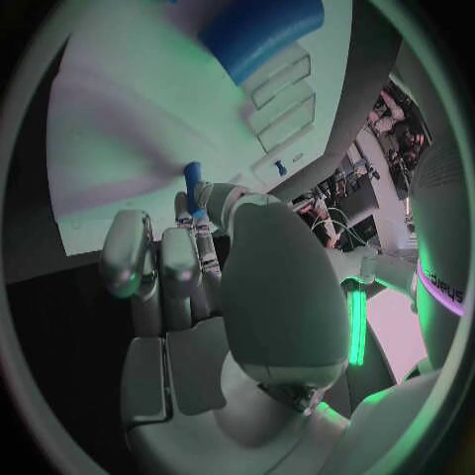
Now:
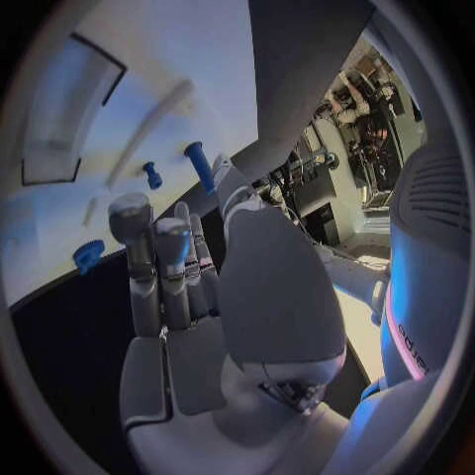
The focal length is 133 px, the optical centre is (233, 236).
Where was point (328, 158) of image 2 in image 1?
[369, 169]
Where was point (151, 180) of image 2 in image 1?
[281, 169]
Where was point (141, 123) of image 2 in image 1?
[288, 136]
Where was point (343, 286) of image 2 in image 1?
[387, 279]
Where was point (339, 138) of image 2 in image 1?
[379, 147]
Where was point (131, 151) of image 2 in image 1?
[275, 149]
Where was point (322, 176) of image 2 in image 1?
[364, 188]
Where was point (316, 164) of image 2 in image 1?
[358, 176]
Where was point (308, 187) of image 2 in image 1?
[351, 199]
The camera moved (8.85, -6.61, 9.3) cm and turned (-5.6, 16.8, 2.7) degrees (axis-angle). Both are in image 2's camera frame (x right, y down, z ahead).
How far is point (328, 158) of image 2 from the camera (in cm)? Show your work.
In image 1: (369, 169)
Lens distortion: too large to triangulate
Depth ~ 109.1 cm
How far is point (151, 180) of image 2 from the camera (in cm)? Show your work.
In image 1: (281, 169)
Lens distortion: too large to triangulate
Depth ~ 10.5 cm
